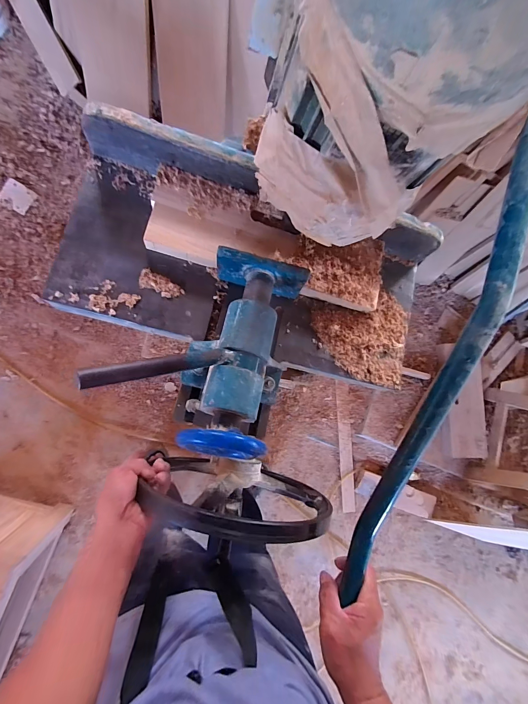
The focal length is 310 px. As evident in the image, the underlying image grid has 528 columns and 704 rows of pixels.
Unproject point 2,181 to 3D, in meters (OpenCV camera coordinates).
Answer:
(-1.027, -0.669, 1.197)

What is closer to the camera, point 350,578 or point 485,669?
point 350,578

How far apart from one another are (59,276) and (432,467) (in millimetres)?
1609

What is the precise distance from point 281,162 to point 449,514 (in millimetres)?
1777

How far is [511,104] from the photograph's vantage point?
173 mm

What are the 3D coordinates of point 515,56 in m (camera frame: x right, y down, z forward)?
(0.116, -0.137, 0.141)

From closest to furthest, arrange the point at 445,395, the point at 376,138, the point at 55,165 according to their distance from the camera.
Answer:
the point at 376,138, the point at 445,395, the point at 55,165

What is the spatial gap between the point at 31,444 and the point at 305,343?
4.212ft

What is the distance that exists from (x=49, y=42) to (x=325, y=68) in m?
1.66

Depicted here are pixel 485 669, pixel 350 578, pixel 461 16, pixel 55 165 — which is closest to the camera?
pixel 461 16

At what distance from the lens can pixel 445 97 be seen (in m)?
0.16

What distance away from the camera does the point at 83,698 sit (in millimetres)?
285

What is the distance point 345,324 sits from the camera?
475 mm

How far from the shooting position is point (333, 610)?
370 mm

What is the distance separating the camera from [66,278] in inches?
15.96

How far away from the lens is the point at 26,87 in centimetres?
123.2

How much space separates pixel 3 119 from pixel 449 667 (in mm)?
3030

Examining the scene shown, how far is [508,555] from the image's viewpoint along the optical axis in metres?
1.51

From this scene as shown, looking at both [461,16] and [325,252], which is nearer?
[461,16]

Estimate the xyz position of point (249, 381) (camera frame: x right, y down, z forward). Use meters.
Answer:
(-0.015, 0.031, 0.324)

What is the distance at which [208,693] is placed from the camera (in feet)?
0.91

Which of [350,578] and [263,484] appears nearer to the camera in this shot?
[350,578]

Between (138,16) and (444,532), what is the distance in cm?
224.5
